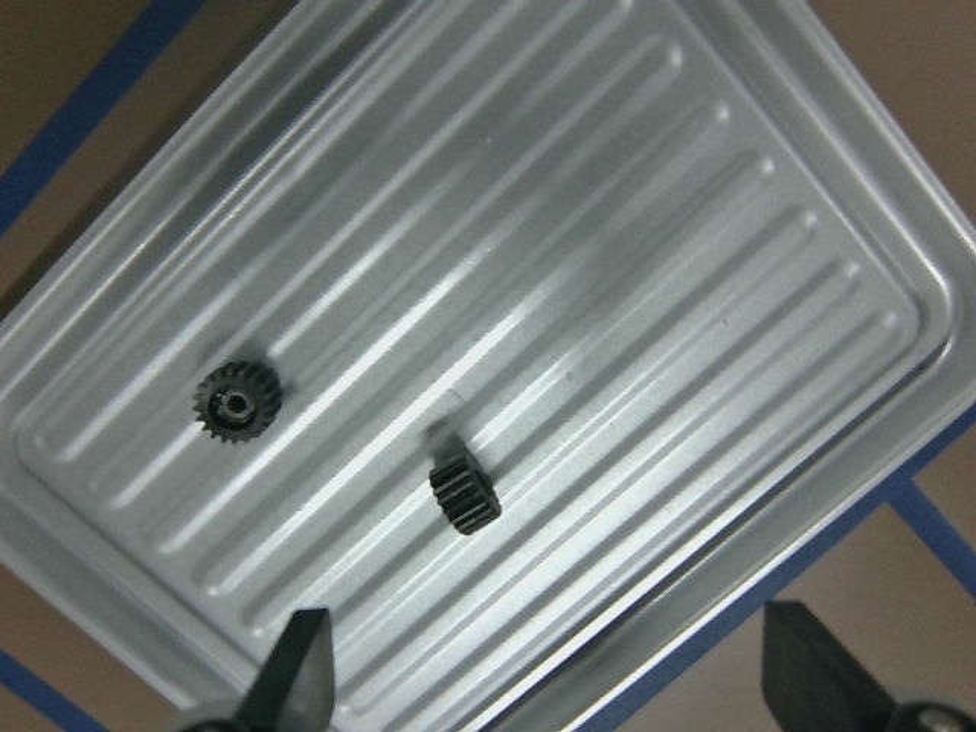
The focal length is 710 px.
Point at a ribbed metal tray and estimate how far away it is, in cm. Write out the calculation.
Pixel: (632, 240)
Edge pixels: (103, 638), (831, 45)
Size in the image = sqrt((831 - 103)^2 + (638 - 45)^2) = 939 px
Real size ≈ 25.8 cm
Depth = focal length * real size / size in the image = 710 * 25.8 / 939 = 19.5 cm
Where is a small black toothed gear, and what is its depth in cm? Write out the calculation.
Pixel: (238, 397)
Edge pixels: (194, 401), (281, 401)
Size in the image = 281 - 194 = 87 px
Real size ≈ 2.2 cm
Depth = focal length * real size / size in the image = 710 * 2.2 / 87 = 18.0 cm
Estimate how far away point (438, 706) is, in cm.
22.7
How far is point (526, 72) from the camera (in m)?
0.186
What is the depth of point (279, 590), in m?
0.217
